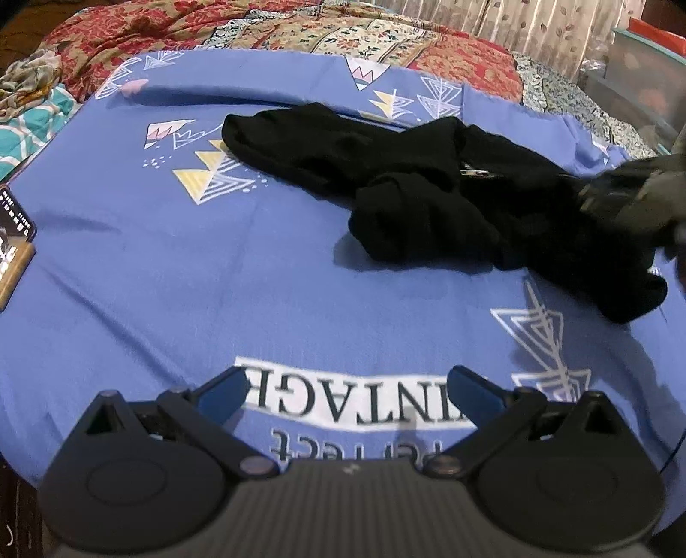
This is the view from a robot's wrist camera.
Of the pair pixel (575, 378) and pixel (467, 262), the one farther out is pixel (467, 262).
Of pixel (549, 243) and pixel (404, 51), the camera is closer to pixel (549, 243).
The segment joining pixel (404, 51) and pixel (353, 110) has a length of 21.0 cm.
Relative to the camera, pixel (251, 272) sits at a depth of 22.6 cm.
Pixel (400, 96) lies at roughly 46.2 cm from the camera.
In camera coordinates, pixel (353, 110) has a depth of 43.4 cm.
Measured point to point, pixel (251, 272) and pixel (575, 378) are 26.9 cm apart.
